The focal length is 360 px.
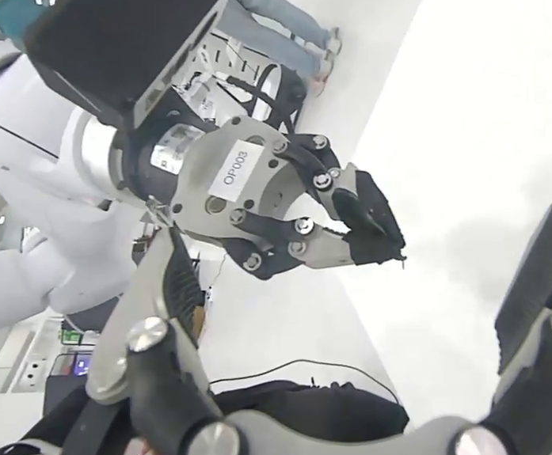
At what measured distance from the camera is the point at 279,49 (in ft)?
7.491

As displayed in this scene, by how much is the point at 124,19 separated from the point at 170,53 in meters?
0.014

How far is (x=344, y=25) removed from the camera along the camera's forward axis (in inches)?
92.34

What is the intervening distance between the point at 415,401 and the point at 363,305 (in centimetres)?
12.9

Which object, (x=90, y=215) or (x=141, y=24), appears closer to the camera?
(x=141, y=24)

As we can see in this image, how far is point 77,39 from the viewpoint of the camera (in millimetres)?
111

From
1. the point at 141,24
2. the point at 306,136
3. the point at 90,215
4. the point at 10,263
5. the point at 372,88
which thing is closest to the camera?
the point at 141,24

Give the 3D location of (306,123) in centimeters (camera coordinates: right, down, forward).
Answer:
(26.1, -79.3, 262.7)

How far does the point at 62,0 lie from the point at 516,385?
14.8cm

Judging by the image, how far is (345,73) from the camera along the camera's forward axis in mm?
2173

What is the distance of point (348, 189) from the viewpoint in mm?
162

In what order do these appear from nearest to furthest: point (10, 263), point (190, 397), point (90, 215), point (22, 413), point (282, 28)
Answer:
1. point (190, 397)
2. point (90, 215)
3. point (10, 263)
4. point (282, 28)
5. point (22, 413)

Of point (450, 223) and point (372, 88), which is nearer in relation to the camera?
point (450, 223)

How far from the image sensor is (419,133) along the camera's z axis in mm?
390

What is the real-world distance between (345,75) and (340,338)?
5.228 ft

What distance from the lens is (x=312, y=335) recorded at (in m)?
2.095

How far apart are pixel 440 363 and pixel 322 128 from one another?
2203 millimetres

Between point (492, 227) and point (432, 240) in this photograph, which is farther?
point (432, 240)

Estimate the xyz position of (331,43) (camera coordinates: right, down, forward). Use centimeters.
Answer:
(40.1, -128.9, 234.3)

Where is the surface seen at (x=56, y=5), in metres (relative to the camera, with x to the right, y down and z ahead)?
(-0.058, -0.062, 0.110)

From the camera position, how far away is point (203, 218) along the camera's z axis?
192 millimetres

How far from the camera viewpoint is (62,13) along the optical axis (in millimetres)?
109

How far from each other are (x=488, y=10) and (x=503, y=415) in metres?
0.417
